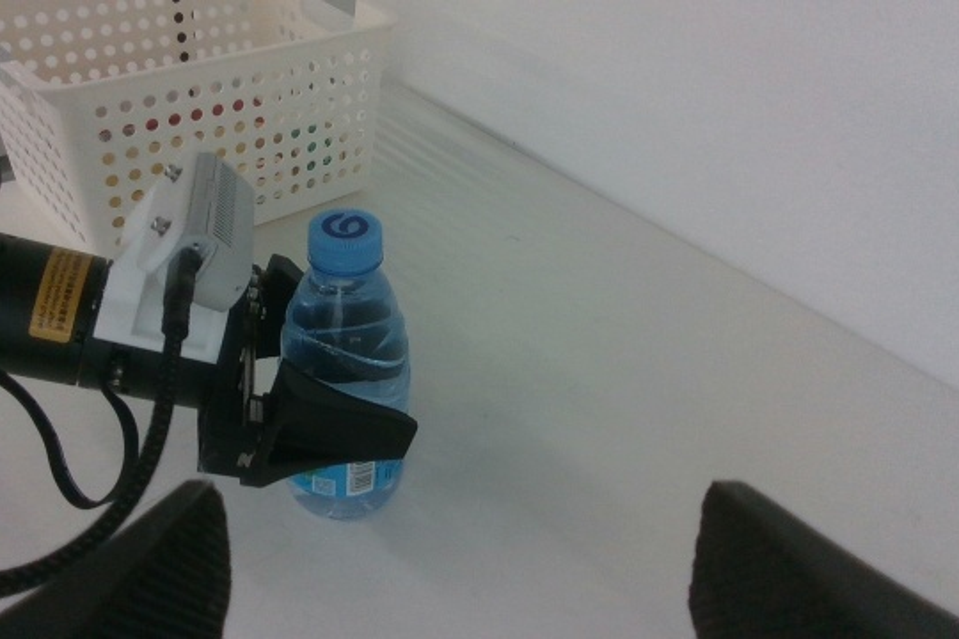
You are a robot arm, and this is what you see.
Prompt: Is the target, the bottle at (x=343, y=329), left or right of where the fingers are?
Response: Left

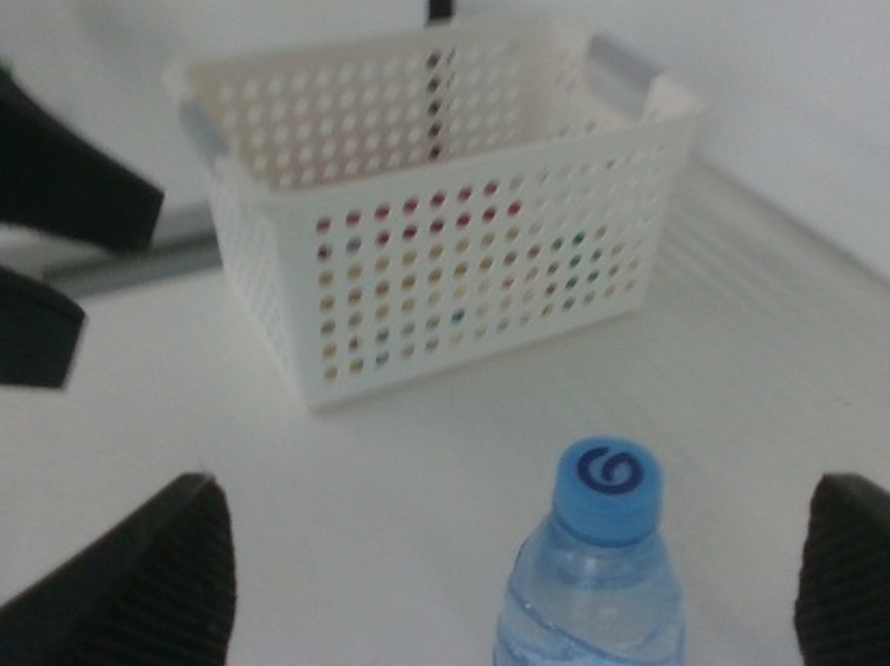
Prompt: Is the target, the bottle at (x=594, y=600), left or right of where the fingers are?
Response: Right

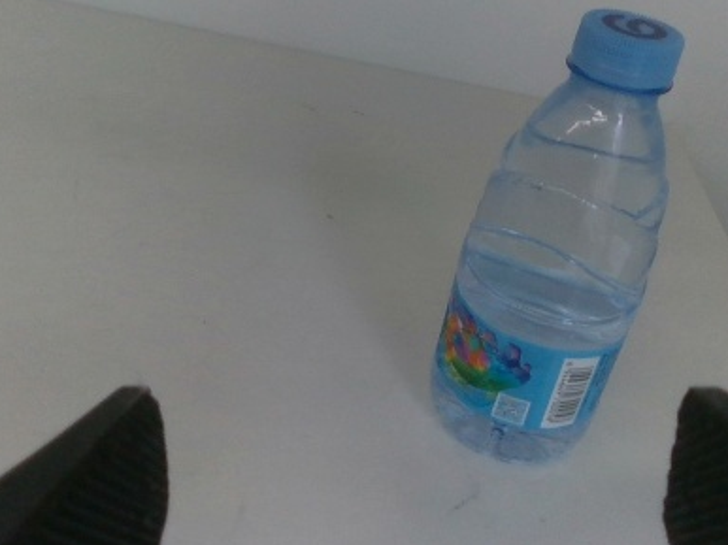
Prompt: Is the target, the bottle at (x=557, y=255), left or right of where the fingers are?
Response: Right

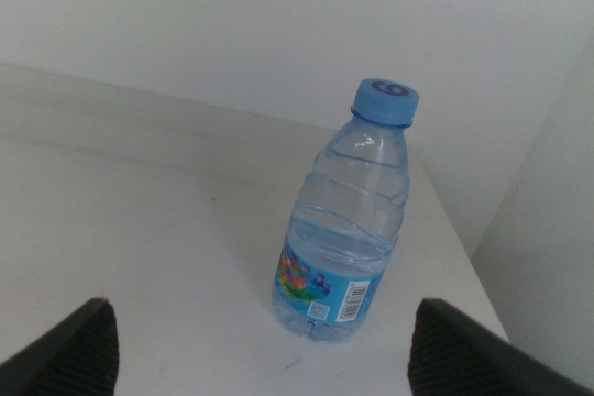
Prompt: Is the target, the bottle at (x=345, y=220), left or right of where the fingers are?
Response: Right

